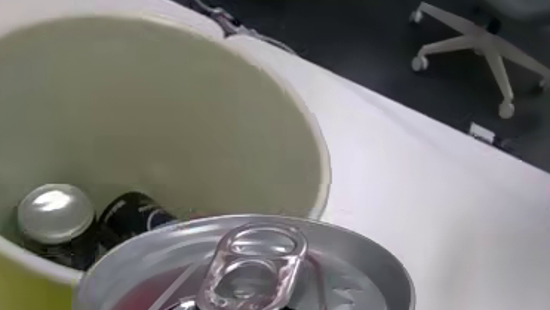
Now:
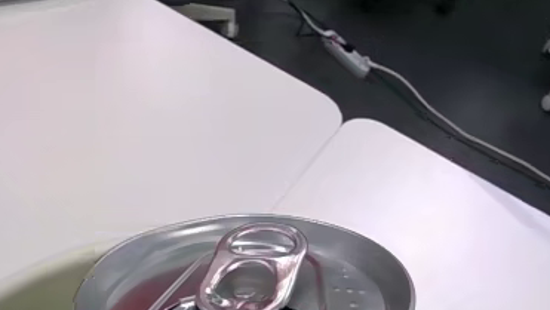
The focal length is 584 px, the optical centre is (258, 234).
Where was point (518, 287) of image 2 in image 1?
[366, 143]
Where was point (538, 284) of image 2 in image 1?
[382, 141]
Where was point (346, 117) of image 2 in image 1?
hidden
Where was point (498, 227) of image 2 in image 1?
[351, 106]
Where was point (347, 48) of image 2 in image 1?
[235, 22]
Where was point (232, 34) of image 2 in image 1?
hidden
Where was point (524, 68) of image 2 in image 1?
[394, 36]
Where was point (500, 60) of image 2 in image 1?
[373, 29]
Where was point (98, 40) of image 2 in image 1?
out of view
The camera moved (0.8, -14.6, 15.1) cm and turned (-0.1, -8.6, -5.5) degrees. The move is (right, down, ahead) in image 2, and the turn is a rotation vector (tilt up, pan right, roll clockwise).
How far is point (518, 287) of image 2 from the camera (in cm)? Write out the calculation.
Same point in image 1: (366, 143)
Lens distortion: small
With the camera's turn undone = (366, 143) rotated by (0.1, 8.6, 5.5) degrees = (469, 154)
Shift in y = 154 - 287 = -133 px
Pixels from centre = 154 - 234 = -80 px
Depth = (focal length * move down - pixels from centre * move ahead) / shift = (584 * (-14.6) - (-80) * 15.1) / (-133) = (-8526.4 - (-1208)) / (-133) = -7318.4 / (-133) = 55.0 cm
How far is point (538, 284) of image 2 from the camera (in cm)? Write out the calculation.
Same point in image 1: (382, 141)
Lens distortion: small
With the camera's turn undone = (382, 141) rotated by (0.1, 8.6, 5.5) degrees = (486, 153)
Shift in y = 153 - 284 = -131 px
Pixels from centre = 153 - 234 = -81 px
Depth = (focal length * move down - pixels from centre * move ahead) / shift = (584 * (-14.6) - (-81) * 15.1) / (-131) = (-8526.4 - (-1223.1)) / (-131) = -7303.3 / (-131) = 55.8 cm
